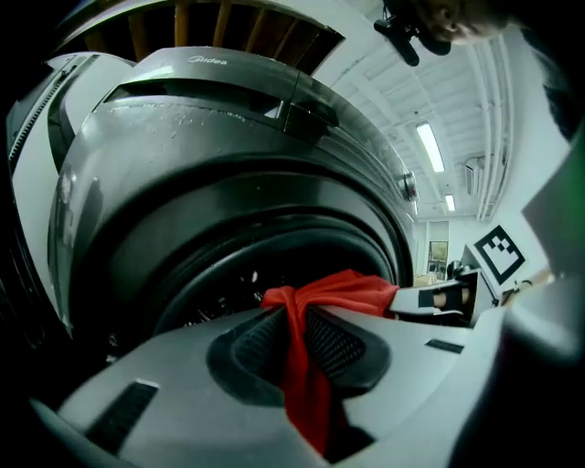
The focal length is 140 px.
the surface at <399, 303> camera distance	12.1 cm
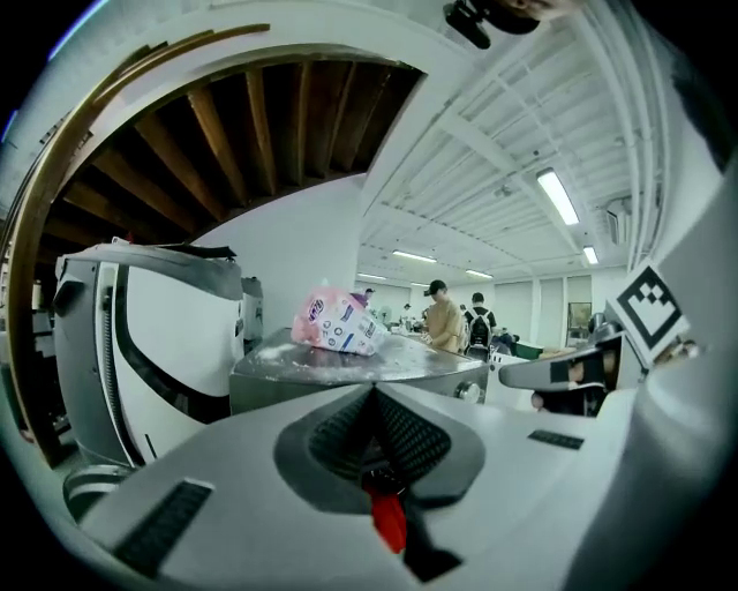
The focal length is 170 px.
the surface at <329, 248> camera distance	168.8 cm
